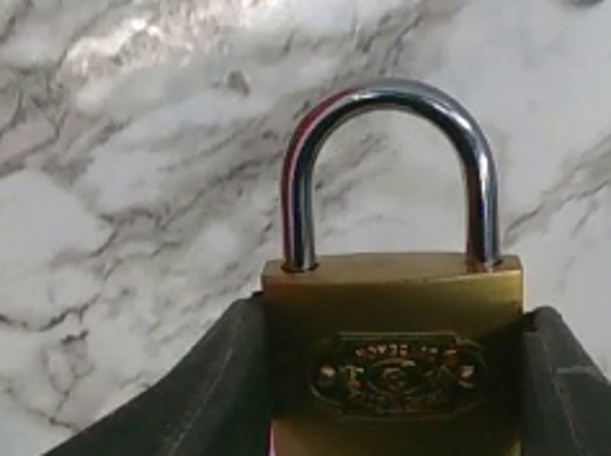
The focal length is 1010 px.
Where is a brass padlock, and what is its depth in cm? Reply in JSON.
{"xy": [395, 346], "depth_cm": 14.0}
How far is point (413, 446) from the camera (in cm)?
14.4
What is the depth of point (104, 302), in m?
0.275
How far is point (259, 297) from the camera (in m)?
0.145
